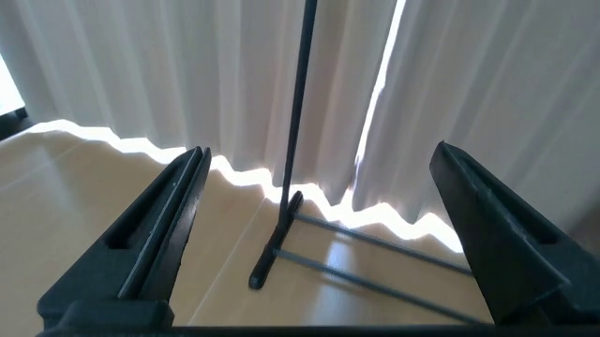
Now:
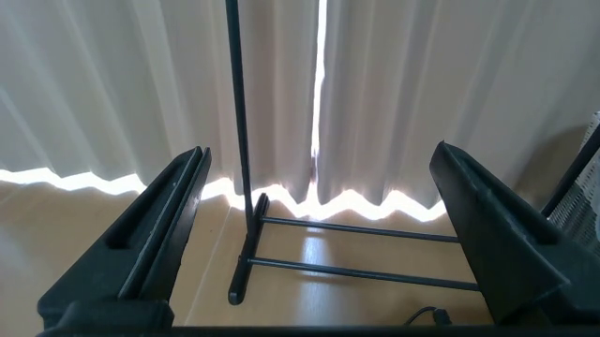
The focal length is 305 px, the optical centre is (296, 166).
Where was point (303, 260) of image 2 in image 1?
[326, 263]
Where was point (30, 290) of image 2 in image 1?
[77, 233]
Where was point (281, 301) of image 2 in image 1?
[298, 297]
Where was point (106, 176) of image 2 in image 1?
[159, 144]
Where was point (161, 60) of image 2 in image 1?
[231, 46]
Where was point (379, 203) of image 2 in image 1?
[412, 222]
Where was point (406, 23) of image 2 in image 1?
[479, 47]
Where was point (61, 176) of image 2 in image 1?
[120, 137]
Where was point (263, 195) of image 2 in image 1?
[299, 192]
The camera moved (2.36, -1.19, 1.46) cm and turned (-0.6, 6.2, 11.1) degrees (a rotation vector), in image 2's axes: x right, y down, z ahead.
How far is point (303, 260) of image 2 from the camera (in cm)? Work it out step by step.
Same point in image 1: (326, 263)
Lens distortion: small
With the camera's turn undone = (326, 263) rotated by (0.6, -6.2, -11.1) degrees = (311, 254)
Disparity in x = 311 - 303 = 8 px, too small to triangulate
Depth by eye ≈ 86.4 cm
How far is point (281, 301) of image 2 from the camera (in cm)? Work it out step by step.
Same point in image 1: (298, 297)
Lens distortion: small
With the camera's turn undone = (298, 297) rotated by (0.6, -6.2, -11.1) degrees = (290, 294)
Disparity in x = 290 - 281 = 9 px, too small to triangulate
Depth by eye ≈ 76.4 cm
